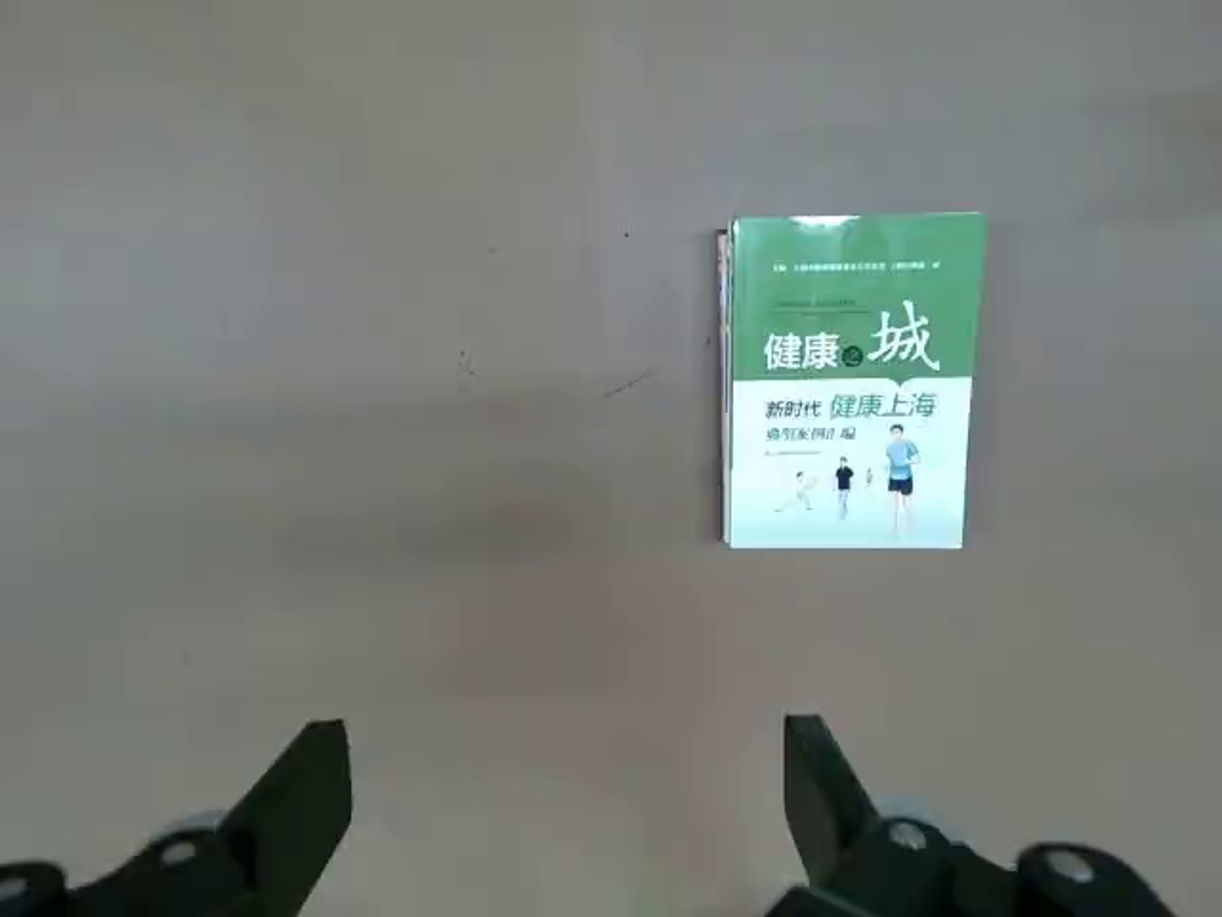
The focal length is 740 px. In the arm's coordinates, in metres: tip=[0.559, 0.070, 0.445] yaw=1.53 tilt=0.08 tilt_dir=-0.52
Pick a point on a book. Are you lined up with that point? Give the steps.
Book: at (850, 314)
Where the gripper would land: (625, 426)
Offset right in the picture ≈ 0.160 m
Offset up in the picture ≈ 0.086 m
Picture right, in the arm's axes = (cos(yaw), sin(yaw)) = (cos(1.53), sin(1.53)) = (0.041, 0.999)
Picture up, in the arm's axes = (-sin(yaw), cos(yaw)) = (-0.999, 0.041)
Move = offset right × picture right + offset up × picture up = 0.160 × (0.041, 0.999) + 0.086 × (-0.999, 0.041) = (-0.079, 0.163) m
Target = tip + move = (0.559, 0.070) + (-0.079, 0.163) = (0.480, 0.233) m
Length of the move = √((-0.079)² + 0.163²) = 0.181 m
Lined up (within 0.02 m)? 0.181 ≥ 0.02, so no
